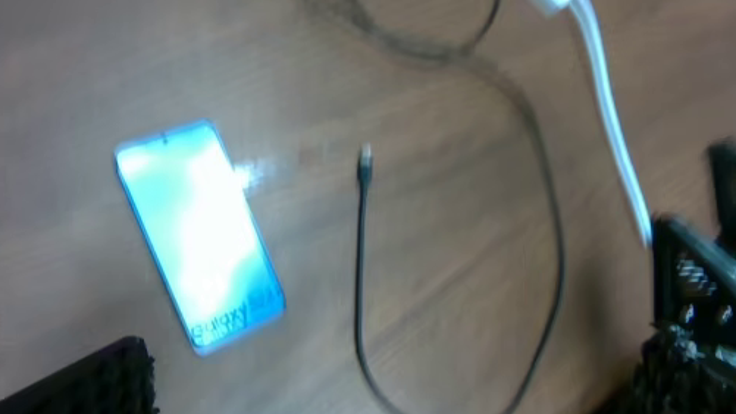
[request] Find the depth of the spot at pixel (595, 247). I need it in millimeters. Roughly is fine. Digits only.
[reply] 517
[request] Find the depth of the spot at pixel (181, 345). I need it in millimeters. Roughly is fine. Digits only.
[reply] 357
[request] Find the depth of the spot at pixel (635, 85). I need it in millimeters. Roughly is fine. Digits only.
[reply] 570
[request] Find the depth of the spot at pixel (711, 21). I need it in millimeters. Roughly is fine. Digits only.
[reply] 645
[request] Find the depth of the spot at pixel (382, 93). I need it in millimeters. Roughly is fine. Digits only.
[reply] 441
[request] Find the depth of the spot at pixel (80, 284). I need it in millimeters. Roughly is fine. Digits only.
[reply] 337
